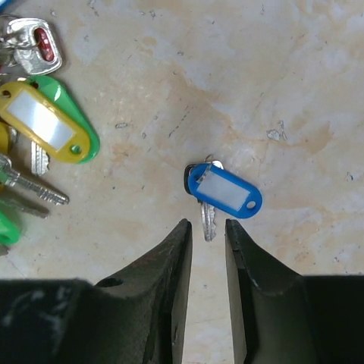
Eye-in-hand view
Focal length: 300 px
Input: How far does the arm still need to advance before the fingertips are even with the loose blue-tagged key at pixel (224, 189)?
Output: Roughly 3.2 cm.
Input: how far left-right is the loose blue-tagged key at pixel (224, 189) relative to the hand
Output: Right: 0.8 cm.
